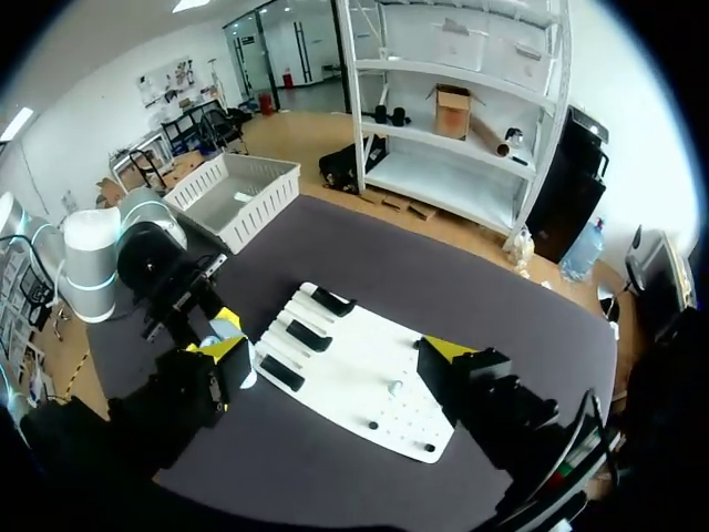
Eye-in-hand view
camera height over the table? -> 31.6 cm
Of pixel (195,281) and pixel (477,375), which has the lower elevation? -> pixel (195,281)
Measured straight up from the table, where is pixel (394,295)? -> 0.0 cm
